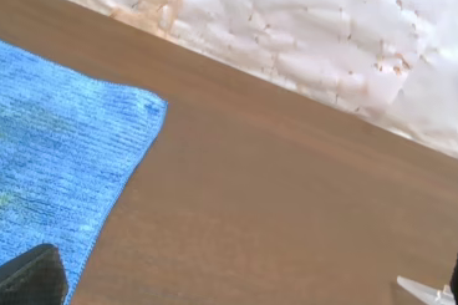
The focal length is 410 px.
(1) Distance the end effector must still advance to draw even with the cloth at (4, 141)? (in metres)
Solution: 0.19 m
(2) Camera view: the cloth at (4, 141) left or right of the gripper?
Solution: left
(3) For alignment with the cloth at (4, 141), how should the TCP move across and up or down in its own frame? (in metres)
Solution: 0.20 m to the left, 0.08 m down
